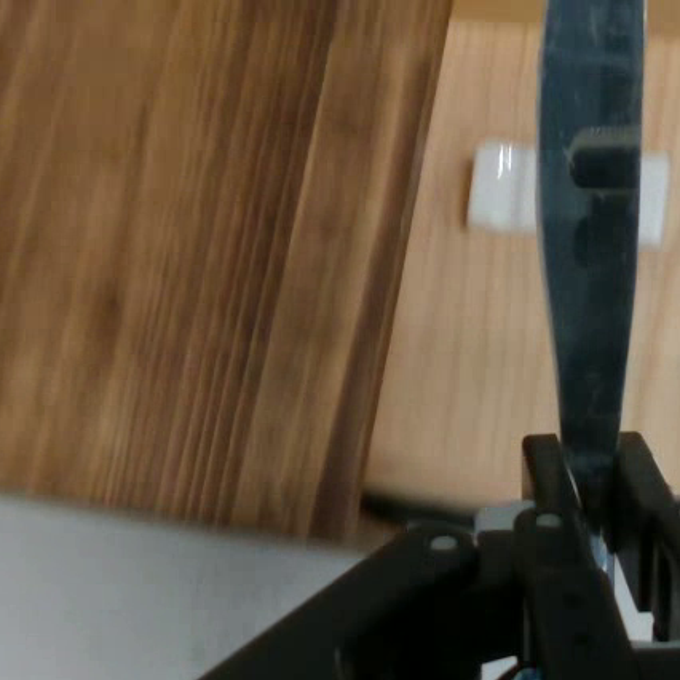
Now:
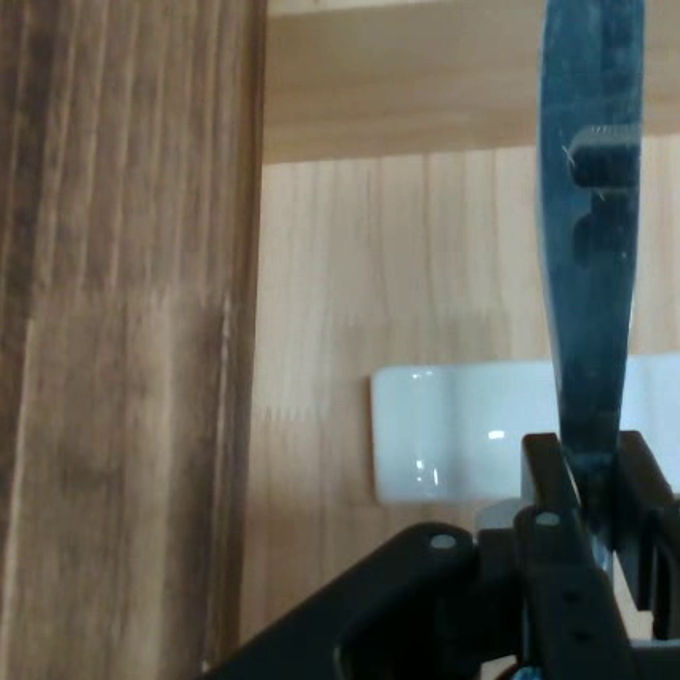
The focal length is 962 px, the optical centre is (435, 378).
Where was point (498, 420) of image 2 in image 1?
hidden
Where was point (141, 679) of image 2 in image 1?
[369, 226]
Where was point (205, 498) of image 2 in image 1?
[410, 151]
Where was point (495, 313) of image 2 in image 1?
hidden
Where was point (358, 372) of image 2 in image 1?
[464, 154]
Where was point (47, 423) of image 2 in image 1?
[333, 106]
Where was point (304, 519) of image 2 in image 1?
[420, 232]
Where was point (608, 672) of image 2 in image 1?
on the gripper
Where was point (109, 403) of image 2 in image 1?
[366, 100]
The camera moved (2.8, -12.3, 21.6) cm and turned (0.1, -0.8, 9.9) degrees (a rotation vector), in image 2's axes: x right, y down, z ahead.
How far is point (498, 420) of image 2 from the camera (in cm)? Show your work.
Match in image 1: hidden, so can't triangulate
Depth ~ 29.2 cm
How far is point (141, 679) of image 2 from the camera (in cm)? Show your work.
Match in image 1: (369, 226)
Lens distortion: small
Without the rotation = (369, 226) rotated by (-0.1, 0.8, -9.9) degrees = (357, 240)
Parallax in y = 240 - 679 = -439 px
Pixels from centre = 240 - 378 = -138 px
Depth = (focal length * move down - pixels from centre * move ahead) / parallax = (962 * (-12.3) - (-138) * 21.6) / (-439) = (-11832.6 - (-2980.8)) / (-439) = -8851.8 / (-439) = 20.2 cm
